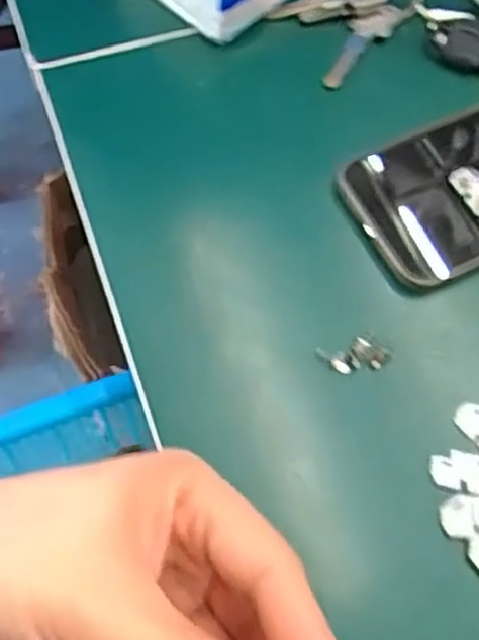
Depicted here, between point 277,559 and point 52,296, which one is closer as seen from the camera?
point 277,559

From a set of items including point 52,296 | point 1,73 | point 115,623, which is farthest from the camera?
point 1,73

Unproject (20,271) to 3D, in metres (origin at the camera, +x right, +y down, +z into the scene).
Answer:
(-0.340, -0.076, 1.162)

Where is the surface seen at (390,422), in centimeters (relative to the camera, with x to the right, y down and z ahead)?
(6.5, 4.3, 33.0)

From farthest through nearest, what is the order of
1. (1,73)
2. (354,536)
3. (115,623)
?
(1,73)
(354,536)
(115,623)

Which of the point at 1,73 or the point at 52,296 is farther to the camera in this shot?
the point at 1,73

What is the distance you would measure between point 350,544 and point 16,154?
110.3 cm

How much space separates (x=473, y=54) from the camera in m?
0.409

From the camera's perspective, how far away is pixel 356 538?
0.312 m

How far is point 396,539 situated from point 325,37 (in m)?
0.280

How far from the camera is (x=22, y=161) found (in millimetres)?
1267

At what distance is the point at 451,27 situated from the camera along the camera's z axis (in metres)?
0.420

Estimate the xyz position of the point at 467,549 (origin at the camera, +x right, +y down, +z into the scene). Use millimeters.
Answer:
(89, 89, 308)

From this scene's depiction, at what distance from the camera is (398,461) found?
0.322m

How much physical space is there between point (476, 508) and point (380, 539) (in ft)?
0.135

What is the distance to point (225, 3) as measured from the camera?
38.7 centimetres

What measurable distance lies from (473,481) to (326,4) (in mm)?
275

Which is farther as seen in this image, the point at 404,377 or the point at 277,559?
the point at 404,377

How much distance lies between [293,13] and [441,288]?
19.1 centimetres

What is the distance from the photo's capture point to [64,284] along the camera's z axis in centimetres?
90.4

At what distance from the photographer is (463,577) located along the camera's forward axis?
12.02 inches

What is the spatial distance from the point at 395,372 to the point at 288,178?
7.89 inches

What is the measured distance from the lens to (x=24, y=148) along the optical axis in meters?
1.252
